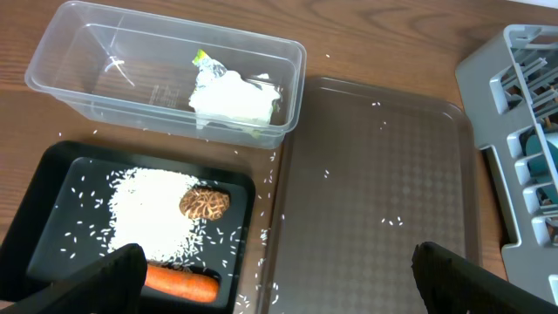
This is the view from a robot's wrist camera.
Shift the hand to face the carrot at (194, 287): how much over and up or down?
Options: right: 101 millimeters, then down: 211 millimeters | right: 101 millimeters, then up: 211 millimeters | left: 101 millimeters, then up: 211 millimeters | left: 101 millimeters, then down: 211 millimeters
left: 101 millimeters, then down: 211 millimeters
What left-right shift would put the TCP in line with the black tray at (36, 265)?
Options: right: 298 millimeters | left: 298 millimeters
left: 298 millimeters
Homework: in the wrist camera image, how far above or below the gripper axis is the black tray at (36, 265)?
Options: down: 197 millimeters | up: 197 millimeters
down: 197 millimeters
